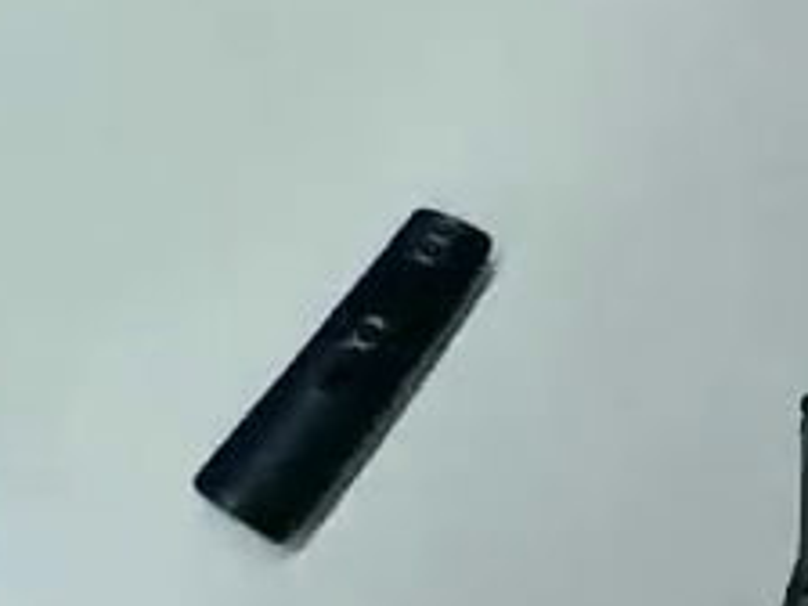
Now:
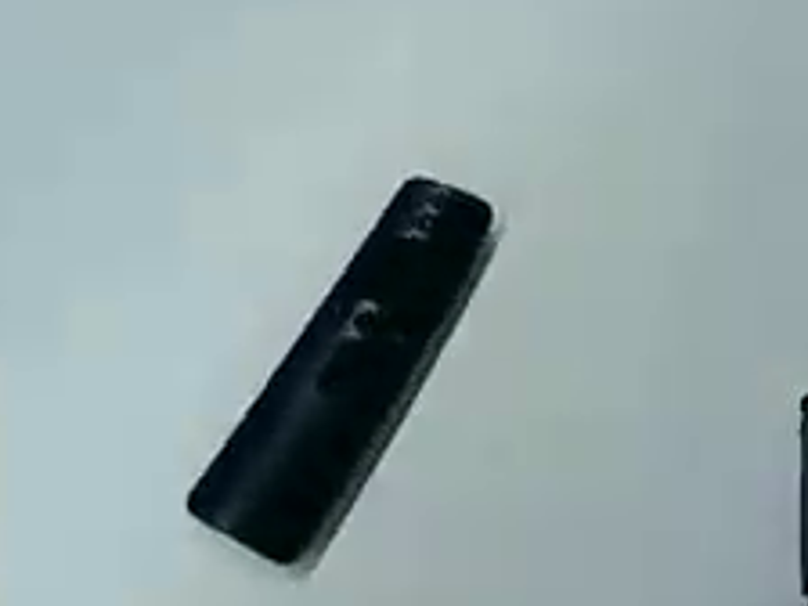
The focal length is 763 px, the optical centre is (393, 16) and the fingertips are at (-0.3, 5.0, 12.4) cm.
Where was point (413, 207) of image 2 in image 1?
[419, 235]
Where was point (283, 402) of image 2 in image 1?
[286, 402]
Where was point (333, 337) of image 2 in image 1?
[338, 346]
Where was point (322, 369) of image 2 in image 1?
[326, 374]
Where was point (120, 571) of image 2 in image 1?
[129, 546]
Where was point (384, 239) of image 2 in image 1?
[391, 262]
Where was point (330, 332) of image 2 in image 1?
[335, 341]
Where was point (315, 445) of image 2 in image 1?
[315, 441]
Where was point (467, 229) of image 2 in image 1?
[467, 256]
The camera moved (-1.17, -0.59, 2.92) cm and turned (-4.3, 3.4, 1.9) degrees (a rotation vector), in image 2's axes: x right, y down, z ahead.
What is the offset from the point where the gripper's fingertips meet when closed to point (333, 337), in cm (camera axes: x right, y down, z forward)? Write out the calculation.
Same point in image 1: (338, 346)
Lens distortion: large, but it has little effect on this depth
Corrected for the turn = (338, 346) rotated by (4.3, -3.4, -1.9) degrees = (304, 284)
Disparity in y = 284 − 337 = -53 px
Pixels from centre = 284 − 16 = 268 px
Depth = (focal length × move down − pixels from centre × move ahead) ÷ disparity = (763 × (-0.59) − 268 × 2.92) ÷ (-53) = (-450.17 − 782.56) ÷ (-53) = -1232.73 ÷ (-53) = 23.3 cm
Right of the camera ≈ -1.9 cm
Down from the camera ≈ 10.4 cm
From the fingertips = (right, down, depth) − fingertips = (-1.9, 10.4, 23.3) − (-0.3, 5.0, 12.4) = (-1.6, 5.4, 10.9) cm
Between the fingers? no
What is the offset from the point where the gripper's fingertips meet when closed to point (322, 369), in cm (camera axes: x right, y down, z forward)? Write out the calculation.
Same point in image 1: (326, 374)
Lens distortion: large, but it has little effect on this depth
Corrected for the turn = (326, 374) rotated by (4.3, -3.4, -1.9) degrees = (294, 311)
Disparity in y = 311 − 369 = -58 px
Pixels from centre = 311 − 16 = 295 px
Depth = (focal length × move down − pixels from centre × move ahead) ÷ disparity = (763 × (-0.59) − 295 × 2.92) ÷ (-58) = (-450.17 − 861.4) ÷ (-58) = -1311.57 ÷ (-58) = 22.6 cm
Right of the camera ≈ -2.3 cm
Down from the camera ≈ 11.3 cm
From the fingertips = (right, down, depth) − fingertips = (-2.3, 11.3, 22.6) − (-0.3, 5.0, 12.4) = (-2.0, 6.3, 10.2) cm
Between the fingers? no
